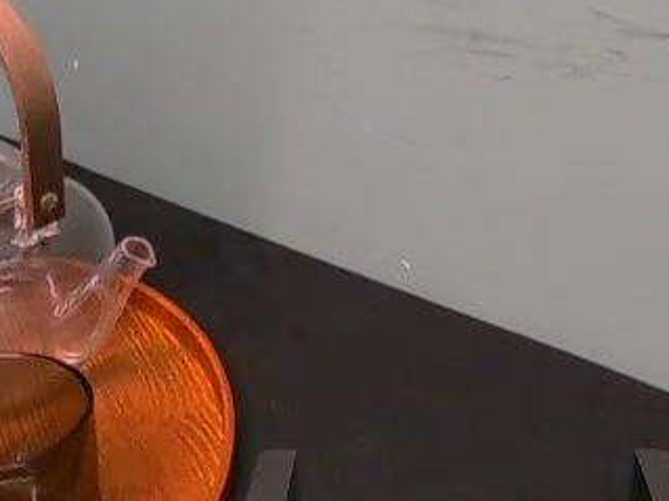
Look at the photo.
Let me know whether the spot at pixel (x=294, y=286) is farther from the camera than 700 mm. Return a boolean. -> false
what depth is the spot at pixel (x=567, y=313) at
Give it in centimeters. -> 45.3 cm from the camera.
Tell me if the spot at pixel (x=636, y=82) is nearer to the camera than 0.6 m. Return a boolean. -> true
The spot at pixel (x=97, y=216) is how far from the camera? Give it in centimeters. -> Roughly 40.3 cm.
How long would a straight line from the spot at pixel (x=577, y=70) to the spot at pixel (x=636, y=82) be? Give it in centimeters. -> Close to 3.1 cm.
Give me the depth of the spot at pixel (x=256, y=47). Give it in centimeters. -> Roughly 52.3 cm.
